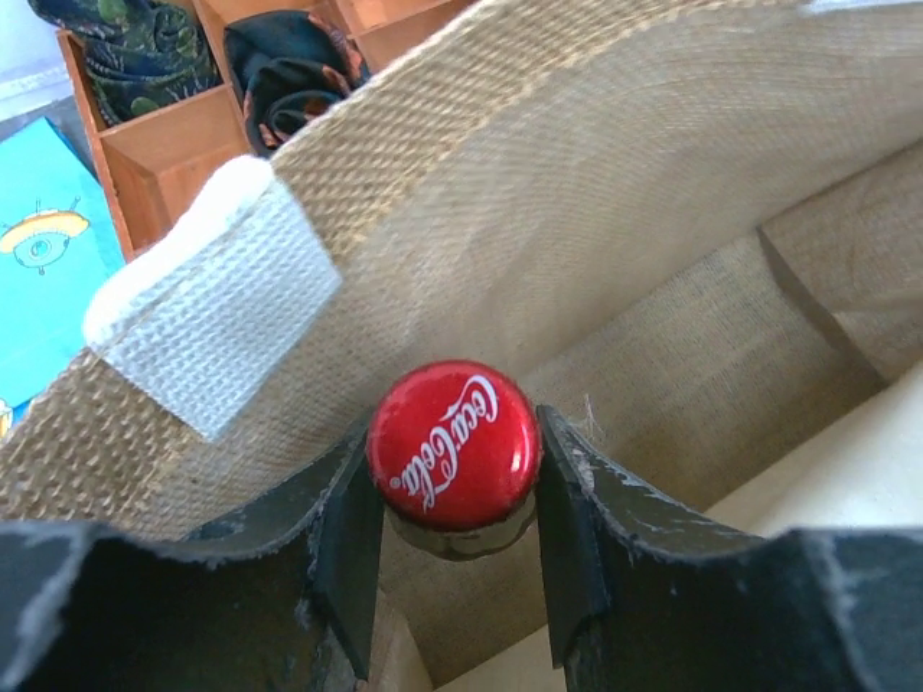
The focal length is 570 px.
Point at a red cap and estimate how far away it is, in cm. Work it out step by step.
Position in the image: (453, 450)
Edge pixels: (368, 445), (540, 445)
Span in the image = 540 - 368 = 172 px
Physical span ≈ 3.3 cm
Distance from the camera = focal length * physical span / span in the image = 570 * 3.3 / 172 = 10.9 cm
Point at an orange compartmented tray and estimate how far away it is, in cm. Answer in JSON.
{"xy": [155, 159], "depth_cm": 36.1}
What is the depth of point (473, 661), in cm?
29.8
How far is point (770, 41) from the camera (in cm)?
14.5
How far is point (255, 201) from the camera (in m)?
0.09
